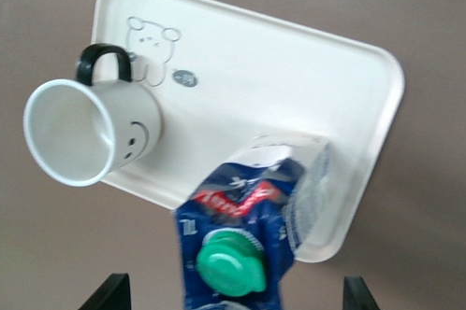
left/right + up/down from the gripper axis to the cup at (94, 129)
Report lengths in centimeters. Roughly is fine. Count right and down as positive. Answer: -16, -6
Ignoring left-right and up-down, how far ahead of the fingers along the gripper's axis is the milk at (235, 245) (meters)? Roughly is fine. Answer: 0.01
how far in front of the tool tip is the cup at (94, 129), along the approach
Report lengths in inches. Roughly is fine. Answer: 9
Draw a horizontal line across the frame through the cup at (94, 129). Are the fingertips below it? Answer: yes
